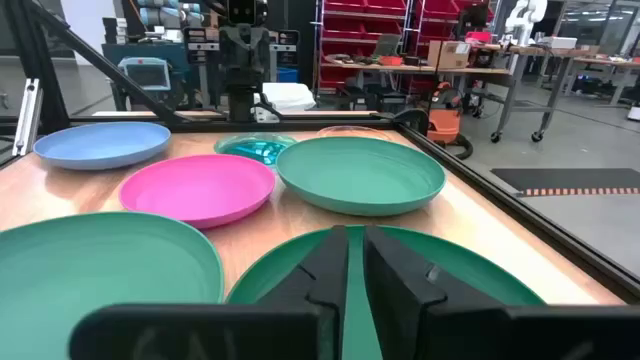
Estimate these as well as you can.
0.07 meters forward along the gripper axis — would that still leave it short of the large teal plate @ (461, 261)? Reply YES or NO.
YES.
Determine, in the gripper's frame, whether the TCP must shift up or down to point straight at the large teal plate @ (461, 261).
Down.
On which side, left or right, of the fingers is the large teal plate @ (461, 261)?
right
